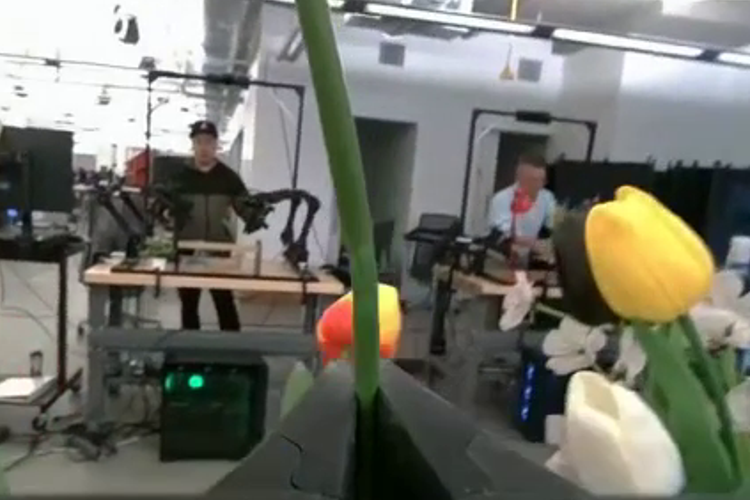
**Question:** The yellow tulip @ (x=649, y=256) width? A rough figure will do. Reply in plain English.
**Answer:** To grasp the yellow tulip @ (x=649, y=256), the gripper must open about 4 centimeters.

**Question:** In three-dimensional space, how far apart are the green tulip stem @ (x=711, y=376) and the yellow tulip @ (x=649, y=256)? A rough figure will do. Reply in plain English.
**Answer:** Straight-line distance, the green tulip stem @ (x=711, y=376) to the yellow tulip @ (x=649, y=256): 6 centimeters.

